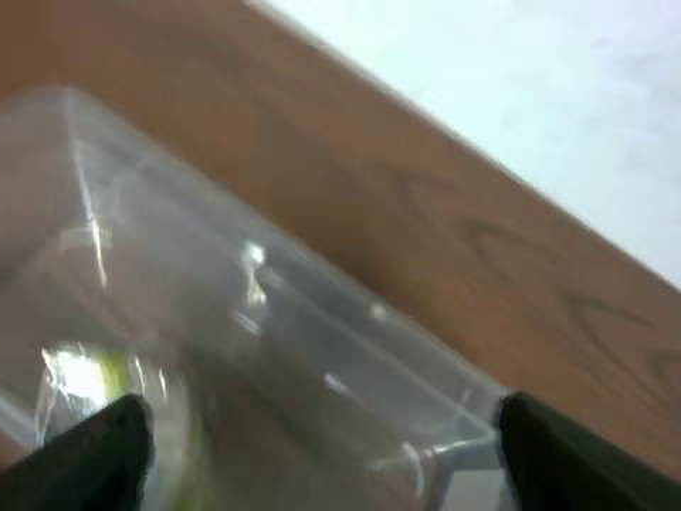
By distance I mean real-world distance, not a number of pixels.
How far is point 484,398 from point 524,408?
15.7cm

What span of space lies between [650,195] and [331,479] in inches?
14.50

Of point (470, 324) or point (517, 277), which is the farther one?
point (517, 277)

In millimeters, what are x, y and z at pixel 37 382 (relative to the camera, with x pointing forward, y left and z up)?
(245, 167, -70)

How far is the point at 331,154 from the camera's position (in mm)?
404

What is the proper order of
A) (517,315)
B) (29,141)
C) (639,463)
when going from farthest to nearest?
(517,315) → (29,141) → (639,463)

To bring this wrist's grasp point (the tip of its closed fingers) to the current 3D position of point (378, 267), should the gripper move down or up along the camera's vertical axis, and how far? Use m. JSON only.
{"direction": "up", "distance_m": 0.024}

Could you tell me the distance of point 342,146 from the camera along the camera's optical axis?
1.351ft

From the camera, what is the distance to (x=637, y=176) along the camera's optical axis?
413 millimetres

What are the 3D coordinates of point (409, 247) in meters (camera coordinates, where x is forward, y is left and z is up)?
(0.384, -0.056, 0.006)

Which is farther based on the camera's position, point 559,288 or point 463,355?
point 559,288

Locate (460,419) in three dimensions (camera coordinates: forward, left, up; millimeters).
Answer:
(260, -67, -92)

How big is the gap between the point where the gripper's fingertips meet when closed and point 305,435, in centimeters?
20.4

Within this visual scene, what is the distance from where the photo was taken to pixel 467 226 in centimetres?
41.8

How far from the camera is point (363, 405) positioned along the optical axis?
0.304 meters

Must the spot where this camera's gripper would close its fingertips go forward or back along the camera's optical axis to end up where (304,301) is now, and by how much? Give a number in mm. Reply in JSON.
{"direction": "forward", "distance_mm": 162}

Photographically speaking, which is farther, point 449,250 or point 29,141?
point 449,250

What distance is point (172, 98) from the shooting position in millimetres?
373

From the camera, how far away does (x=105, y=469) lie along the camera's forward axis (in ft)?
0.246

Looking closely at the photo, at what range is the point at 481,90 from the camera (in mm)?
425

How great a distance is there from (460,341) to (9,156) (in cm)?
31.7

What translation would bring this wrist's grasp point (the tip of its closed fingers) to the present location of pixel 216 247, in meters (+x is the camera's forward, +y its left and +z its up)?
(0.167, 0.066, 0.038)

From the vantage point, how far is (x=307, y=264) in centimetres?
23.5

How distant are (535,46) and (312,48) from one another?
0.208m

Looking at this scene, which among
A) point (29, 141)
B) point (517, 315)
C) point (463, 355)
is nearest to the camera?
point (29, 141)

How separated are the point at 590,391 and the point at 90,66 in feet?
1.582

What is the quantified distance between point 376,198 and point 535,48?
0.175 m
